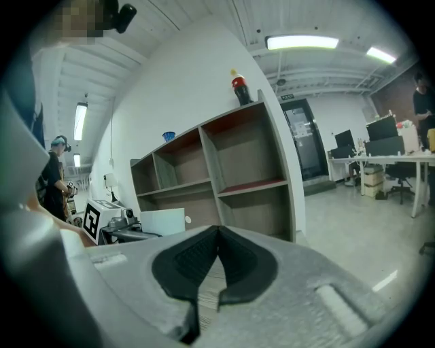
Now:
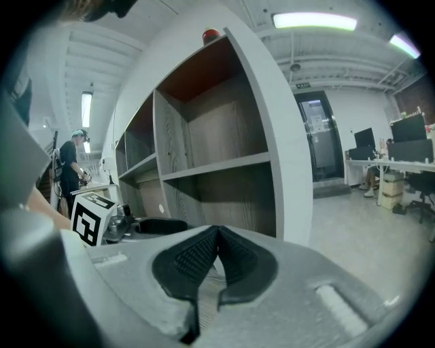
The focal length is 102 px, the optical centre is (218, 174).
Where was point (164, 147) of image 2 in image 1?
[213, 174]
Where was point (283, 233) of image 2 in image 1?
[294, 214]
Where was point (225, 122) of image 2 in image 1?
[250, 154]
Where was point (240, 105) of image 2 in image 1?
[260, 143]
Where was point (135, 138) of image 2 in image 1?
[163, 160]
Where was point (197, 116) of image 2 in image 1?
[227, 147]
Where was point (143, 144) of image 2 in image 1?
[169, 164]
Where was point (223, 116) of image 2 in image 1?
[248, 150]
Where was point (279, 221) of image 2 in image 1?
[292, 209]
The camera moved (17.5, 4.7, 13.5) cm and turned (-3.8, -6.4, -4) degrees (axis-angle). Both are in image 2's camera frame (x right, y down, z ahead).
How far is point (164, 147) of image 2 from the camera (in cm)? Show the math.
Same point in image 1: (213, 174)
Lens distortion: too large to triangulate
Depth by eye ~ 25.6 cm
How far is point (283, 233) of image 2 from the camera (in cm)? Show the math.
Same point in image 1: (294, 214)
Lens distortion: too large to triangulate
Depth by eye ~ 12.2 cm
